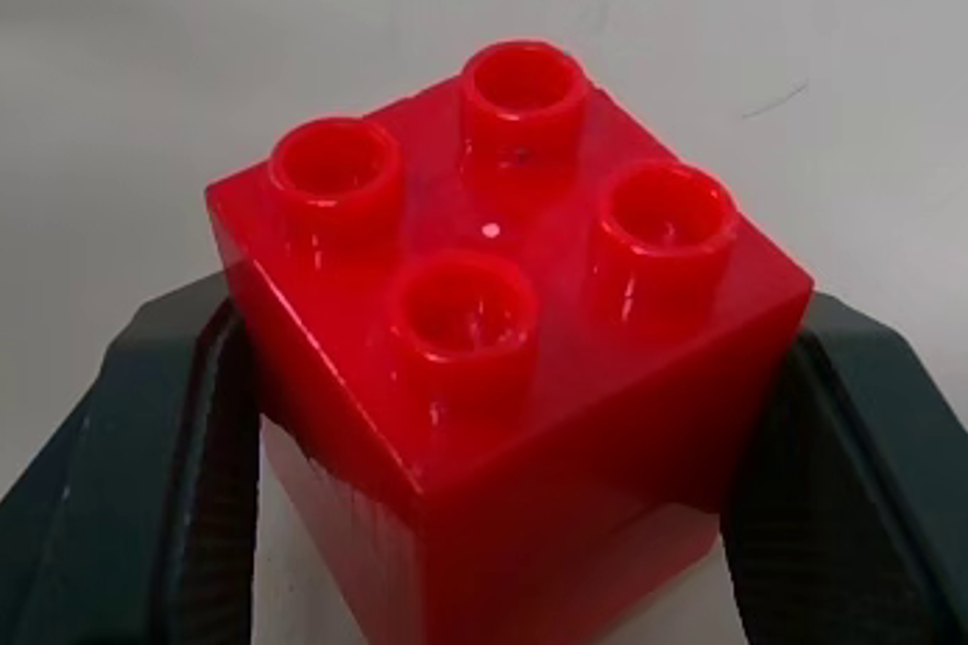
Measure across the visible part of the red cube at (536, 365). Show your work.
Real size ≈ 4.5 cm
Edges: (393, 107), (659, 586)
Size in pixels = sqrt((659 - 393)^2 + (586 - 107)^2) = 548 px
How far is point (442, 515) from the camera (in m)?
0.067
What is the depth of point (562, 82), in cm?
8.7
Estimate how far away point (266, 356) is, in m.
0.089
